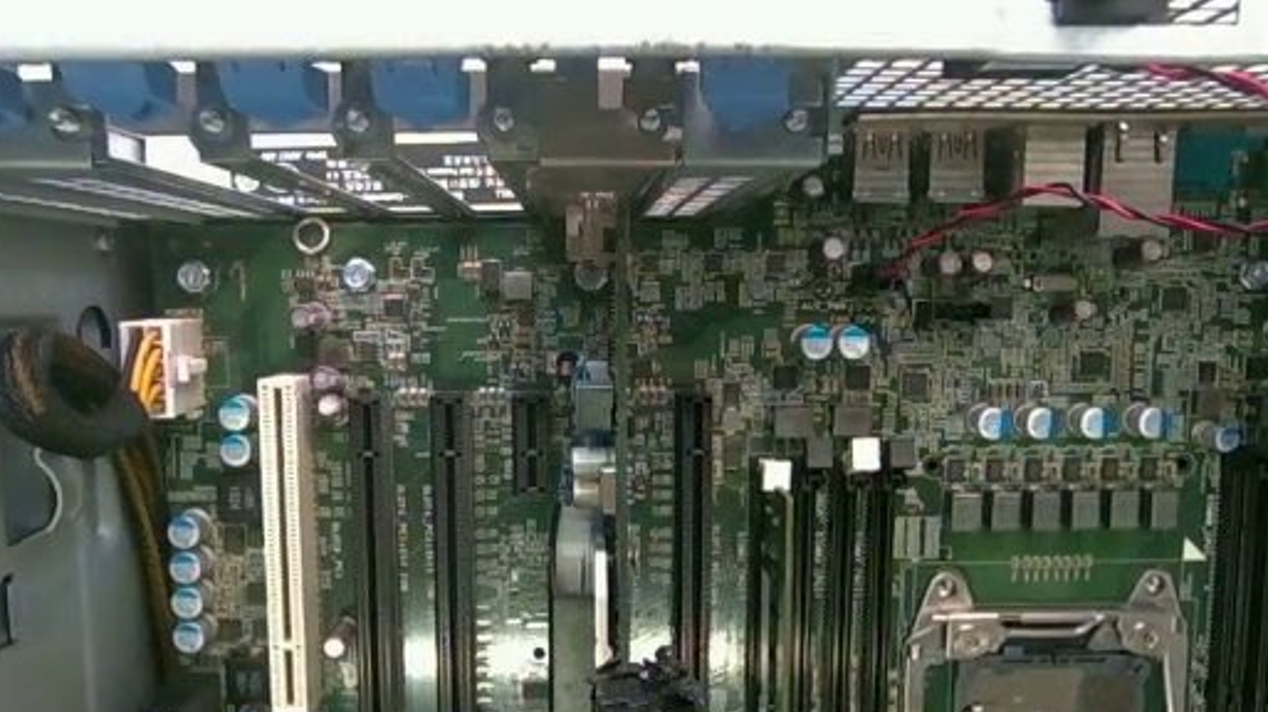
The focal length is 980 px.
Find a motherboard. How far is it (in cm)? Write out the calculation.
Location: (900, 500)
Edge pixels: (171, 509), (1222, 509)
Apparent span = 1222 - 171 = 1051 px
True span ≈ 27.4 cm
Distance from the camera = focal length · true span / apparent span = 980 · 27.4 / 1051 = 25.5 cm
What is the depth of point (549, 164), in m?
0.137
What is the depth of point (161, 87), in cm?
12.7
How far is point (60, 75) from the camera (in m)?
0.122
